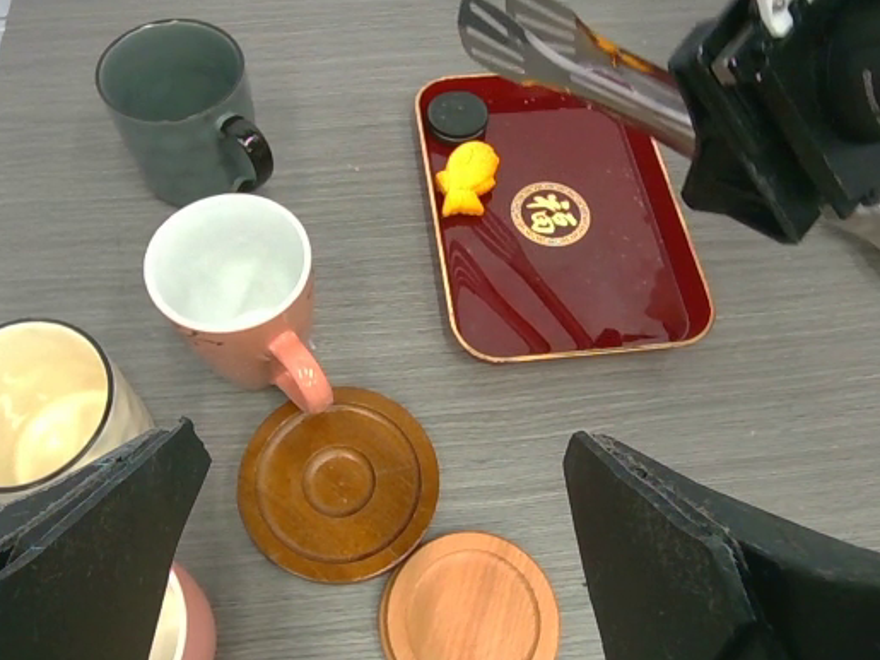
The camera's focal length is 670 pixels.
Which direction, right or left, do you sweep the dark mug near (173, 76) to get it closer to the gripper, as the camera sees it?
=> right
If the camera image were mistakenly flipped horizontally, would the black round sweet appear to the right or left of the gripper?
=> left
Asked which side of the black round sweet the cream mug near (28, 404) is on, which answer would be the truth, left or right?
=> left
Treated as a south-up map, would the cream mug near (28, 404) lie to the south of the black round sweet?
=> no
